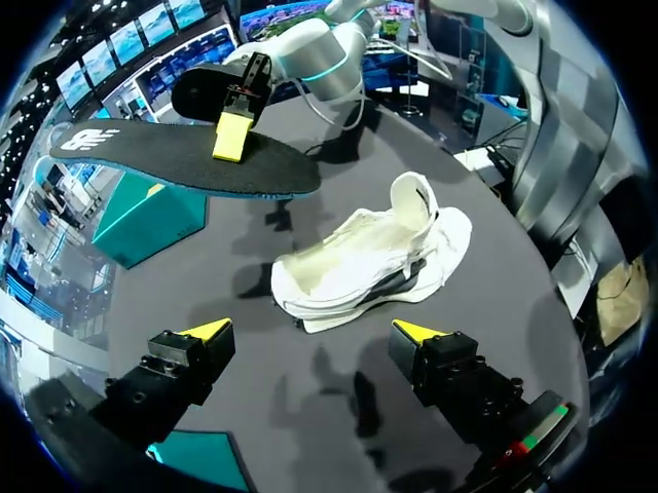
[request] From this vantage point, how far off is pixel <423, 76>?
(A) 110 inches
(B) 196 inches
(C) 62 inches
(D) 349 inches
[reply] (A) 110 inches
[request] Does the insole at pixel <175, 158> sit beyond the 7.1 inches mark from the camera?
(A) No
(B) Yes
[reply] (A) No
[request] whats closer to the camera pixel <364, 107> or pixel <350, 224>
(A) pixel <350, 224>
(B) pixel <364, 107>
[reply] (A) pixel <350, 224>
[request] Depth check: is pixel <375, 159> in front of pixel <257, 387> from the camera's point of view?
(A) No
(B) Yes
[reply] (A) No
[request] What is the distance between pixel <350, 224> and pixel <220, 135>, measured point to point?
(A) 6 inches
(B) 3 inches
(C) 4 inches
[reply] (A) 6 inches
